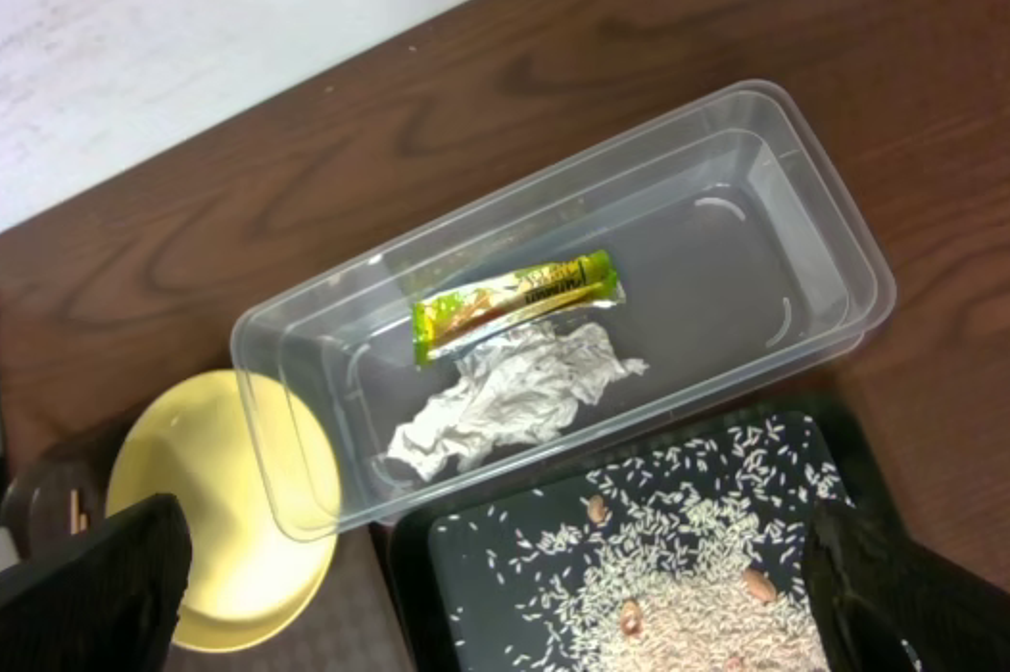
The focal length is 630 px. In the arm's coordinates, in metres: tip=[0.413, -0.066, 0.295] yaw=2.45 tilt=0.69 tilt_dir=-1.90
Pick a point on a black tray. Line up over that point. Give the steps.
Black tray: at (419, 575)
Going straight down, the gripper lands at: (626, 482)
Offset right in the picture ≈ -0.133 m
Offset up in the picture ≈ -0.061 m
Picture right, in the arm's axes = (cos(yaw), sin(yaw)) = (cos(2.45), sin(2.45)) = (-0.770, 0.638)
Picture up, in the arm's axes = (-sin(yaw), cos(yaw)) = (-0.638, -0.770)
Move = offset right * picture right + offset up * picture up = -0.133 * (-0.770, 0.638) + (-0.061) * (-0.638, -0.770) = (0.141, -0.038) m
Target = tip + move = (0.413, -0.066) + (0.141, -0.038) = (0.554, -0.104) m
Length of the move = sqrt(0.141^2 + (-0.038)^2) = 0.146 m
Lined up already (within 0.02 m)? 0.146 >= 0.02, so no
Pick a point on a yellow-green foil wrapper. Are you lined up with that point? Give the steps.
Yellow-green foil wrapper: at (475, 310)
Going straight down, the gripper lands at: (626, 482)
Offset right in the picture ≈ -0.088 m
Offset up in the picture ≈ 0.105 m
Picture right, in the arm's axes = (cos(yaw), sin(yaw)) = (cos(2.45), sin(2.45)) = (-0.770, 0.638)
Picture up, in the arm's axes = (-sin(yaw), cos(yaw)) = (-0.638, -0.770)
Move = offset right * picture right + offset up * picture up = -0.088 * (-0.770, 0.638) + 0.105 * (-0.638, -0.770) = (0.001, -0.137) m
Target = tip + move = (0.413, -0.066) + (0.001, -0.137) = (0.414, -0.203) m
Length of the move = sqrt(0.001^2 + (-0.137)^2) = 0.137 m
Lined up (within 0.02 m)? 0.137 >= 0.02, so no
